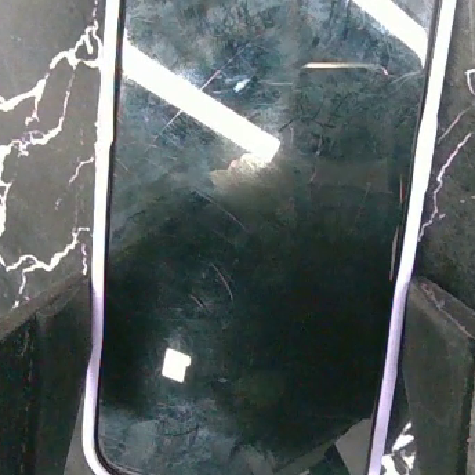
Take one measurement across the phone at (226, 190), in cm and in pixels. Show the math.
Actual size ≈ 7.4 cm
Edges: (97, 180), (422, 206)
Size in pixels = √((422 − 97)² + (206 − 180)²) = 326 px
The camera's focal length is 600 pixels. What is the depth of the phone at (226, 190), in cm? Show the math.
Distance = focal length × actual size / size in pixels = 600 × 7.4 / 326 = 13.6 cm
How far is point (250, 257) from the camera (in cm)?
14.0
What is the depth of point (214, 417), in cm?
14.7
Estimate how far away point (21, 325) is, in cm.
10.4
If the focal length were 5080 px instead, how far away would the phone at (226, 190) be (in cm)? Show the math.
Distance = focal length × actual size / size in pixels = 5080 × 7.4 / 326 = 115.3 cm
